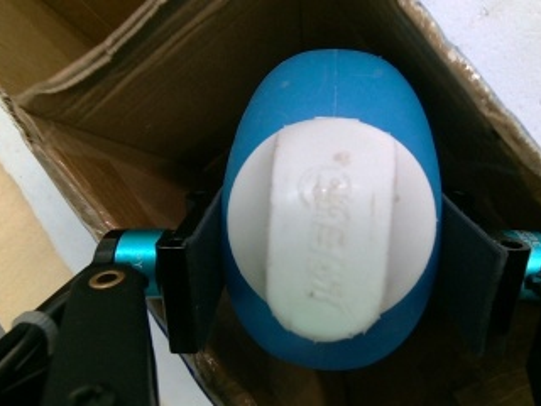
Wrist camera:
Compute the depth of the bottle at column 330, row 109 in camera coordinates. The bottle at column 330, row 109 lies at roughly 7.9 cm from the camera.
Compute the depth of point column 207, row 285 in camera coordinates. Point column 207, row 285 lies at roughly 8.7 cm from the camera.
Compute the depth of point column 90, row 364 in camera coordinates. Point column 90, row 364 lies at roughly 5.3 cm from the camera.
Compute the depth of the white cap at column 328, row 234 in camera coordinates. The white cap at column 328, row 234 lies at roughly 6.7 cm from the camera.
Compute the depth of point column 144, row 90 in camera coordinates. Point column 144, row 90 lies at roughly 12.8 cm from the camera.
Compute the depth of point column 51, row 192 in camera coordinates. Point column 51, row 192 lies at roughly 28.9 cm from the camera.
